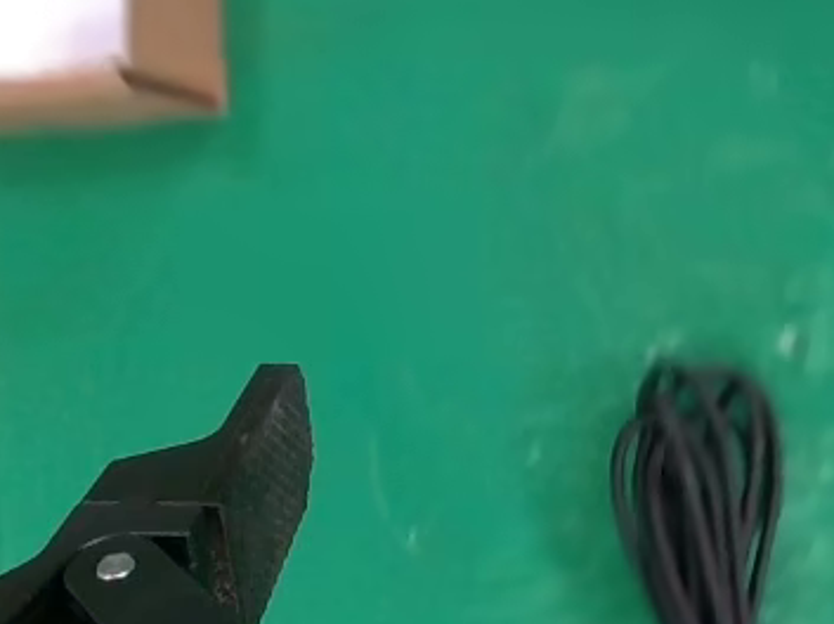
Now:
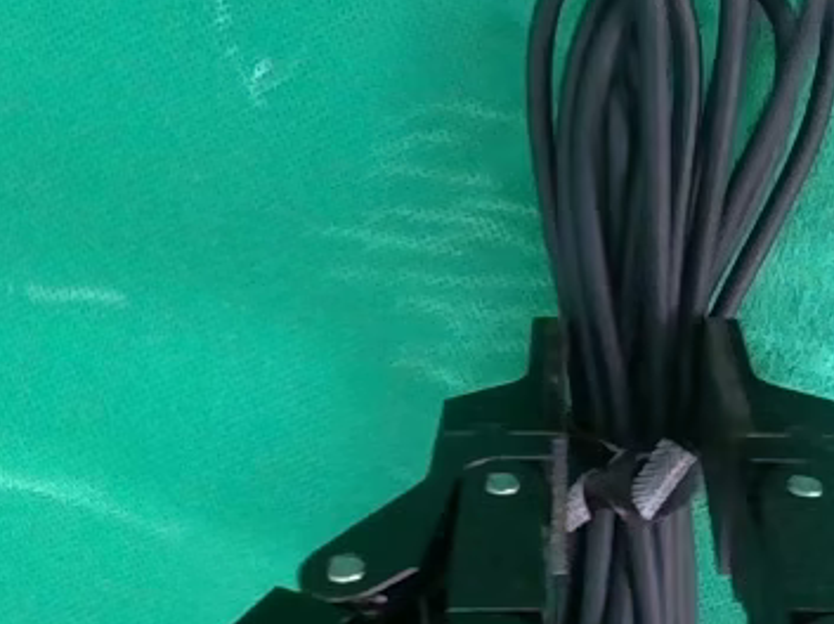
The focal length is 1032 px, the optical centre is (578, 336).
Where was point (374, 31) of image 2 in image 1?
[457, 499]
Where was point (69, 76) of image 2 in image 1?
[309, 570]
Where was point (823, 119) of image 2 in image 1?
[700, 482]
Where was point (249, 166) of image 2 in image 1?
[414, 590]
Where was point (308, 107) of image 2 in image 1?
[435, 549]
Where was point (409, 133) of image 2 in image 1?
[492, 547]
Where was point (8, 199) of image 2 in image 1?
out of view
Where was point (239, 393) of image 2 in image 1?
out of view
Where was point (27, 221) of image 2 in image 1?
out of view
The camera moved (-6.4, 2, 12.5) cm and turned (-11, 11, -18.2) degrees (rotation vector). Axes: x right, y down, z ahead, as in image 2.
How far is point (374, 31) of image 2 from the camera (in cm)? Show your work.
In image 1: (457, 499)
Lens distortion: small
Corrected for the turn = (457, 499) rotated by (11, -11, 18.2) degrees = (238, 225)
Shift in y = 225 - 31 = 194 px
Pixels from centre = 225 - 336 = -111 px
Depth = (focal length * move down - pixels from centre * move ahead) / shift = (1032 * 2 - (-111) * 12.5) / 194 = (2064 - (-1387.5)) / 194 = 3451.5 / 194 = 17.8 cm
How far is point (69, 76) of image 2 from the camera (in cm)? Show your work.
In image 1: (309, 570)
Lens distortion: small
Corrected for the turn = (309, 570) rotated by (11, -11, 18.2) degrees = (60, 248)
Shift in y = 248 - 76 = 172 px
Pixels from centre = 248 - 336 = -88 px
Depth = (focal length * move down - pixels from centre * move ahead) / shift = (1032 * 2 - (-88) * 12.5) / 172 = (2064 - (-1100)) / 172 = 3164 / 172 = 18.4 cm
